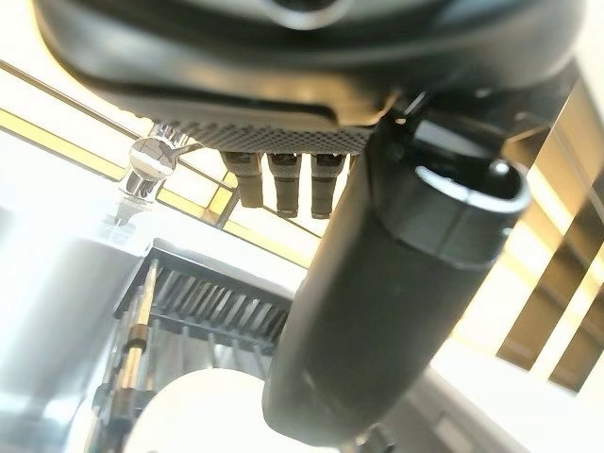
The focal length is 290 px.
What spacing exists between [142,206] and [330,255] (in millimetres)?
310

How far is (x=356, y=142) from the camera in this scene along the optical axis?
7.3cm

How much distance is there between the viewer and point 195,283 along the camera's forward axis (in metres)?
0.319

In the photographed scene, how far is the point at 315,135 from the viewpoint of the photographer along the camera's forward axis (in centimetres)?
7.6

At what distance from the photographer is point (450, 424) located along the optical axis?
0.325 meters

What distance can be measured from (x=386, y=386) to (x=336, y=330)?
1.8 centimetres

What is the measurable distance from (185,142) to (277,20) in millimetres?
320

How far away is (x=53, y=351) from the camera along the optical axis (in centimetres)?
28.5

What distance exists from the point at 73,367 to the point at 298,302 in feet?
1.166

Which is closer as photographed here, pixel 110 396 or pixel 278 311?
pixel 110 396

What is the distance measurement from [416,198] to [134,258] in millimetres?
315

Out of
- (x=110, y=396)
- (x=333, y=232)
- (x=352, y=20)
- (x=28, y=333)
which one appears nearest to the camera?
(x=352, y=20)

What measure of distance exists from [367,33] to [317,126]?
0.024 meters

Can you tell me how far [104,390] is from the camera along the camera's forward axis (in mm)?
188

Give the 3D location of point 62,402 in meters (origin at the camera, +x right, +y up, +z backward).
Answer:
(-0.271, -0.175, -0.300)

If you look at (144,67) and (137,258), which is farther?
(137,258)

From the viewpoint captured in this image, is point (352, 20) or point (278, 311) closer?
point (352, 20)

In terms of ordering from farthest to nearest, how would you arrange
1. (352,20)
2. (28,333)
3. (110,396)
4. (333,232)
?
(28,333) > (110,396) > (333,232) > (352,20)

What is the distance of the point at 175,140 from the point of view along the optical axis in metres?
0.311

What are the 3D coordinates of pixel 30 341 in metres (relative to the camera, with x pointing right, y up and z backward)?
(-0.281, -0.101, -0.276)

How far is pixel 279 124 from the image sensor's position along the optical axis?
0.063m

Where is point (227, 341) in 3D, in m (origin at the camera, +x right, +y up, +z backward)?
(-0.103, -0.120, -0.332)

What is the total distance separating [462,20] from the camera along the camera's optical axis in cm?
3.9
